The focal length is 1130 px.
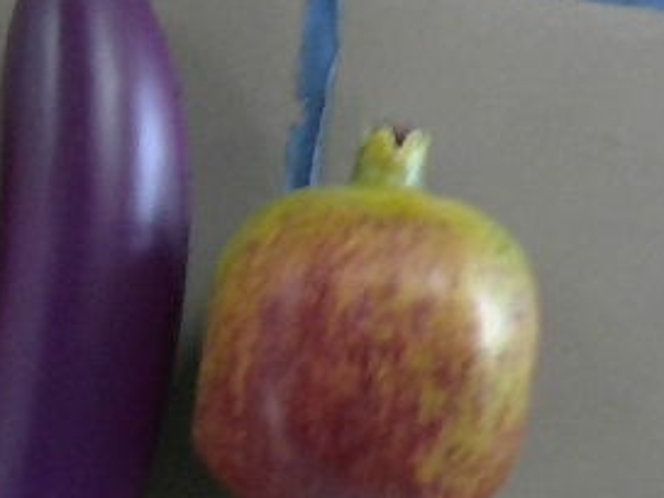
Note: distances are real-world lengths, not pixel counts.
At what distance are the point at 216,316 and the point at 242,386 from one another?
17 millimetres

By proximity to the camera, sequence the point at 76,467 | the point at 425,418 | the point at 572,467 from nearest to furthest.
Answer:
the point at 425,418 → the point at 76,467 → the point at 572,467

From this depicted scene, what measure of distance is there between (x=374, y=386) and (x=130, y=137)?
0.084 metres

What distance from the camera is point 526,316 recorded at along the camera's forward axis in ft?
0.741

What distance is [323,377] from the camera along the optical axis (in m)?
0.212

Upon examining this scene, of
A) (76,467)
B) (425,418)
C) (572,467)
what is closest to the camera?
(425,418)

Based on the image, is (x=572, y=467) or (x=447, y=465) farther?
(x=572, y=467)

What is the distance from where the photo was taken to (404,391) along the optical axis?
212 mm

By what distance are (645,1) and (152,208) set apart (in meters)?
0.144

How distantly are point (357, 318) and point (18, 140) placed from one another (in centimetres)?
9.7

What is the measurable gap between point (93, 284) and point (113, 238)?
0.035 ft

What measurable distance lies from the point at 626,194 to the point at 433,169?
5.2cm

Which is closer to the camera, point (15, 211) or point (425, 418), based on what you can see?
point (425, 418)

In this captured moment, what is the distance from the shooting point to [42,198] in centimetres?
25.3

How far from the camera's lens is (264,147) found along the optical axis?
0.957ft

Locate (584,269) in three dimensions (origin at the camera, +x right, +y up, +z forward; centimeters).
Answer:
(6.6, -0.5, 28.9)

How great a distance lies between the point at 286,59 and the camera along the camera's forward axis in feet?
0.967

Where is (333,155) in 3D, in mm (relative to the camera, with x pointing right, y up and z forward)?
(0, 24, 292)

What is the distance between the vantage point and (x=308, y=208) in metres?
0.226

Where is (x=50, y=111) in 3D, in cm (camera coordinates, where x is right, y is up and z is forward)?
(-6.2, 3.1, 25.6)

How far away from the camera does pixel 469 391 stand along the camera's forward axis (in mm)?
214

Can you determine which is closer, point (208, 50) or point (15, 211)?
point (15, 211)

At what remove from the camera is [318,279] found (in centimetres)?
21.5
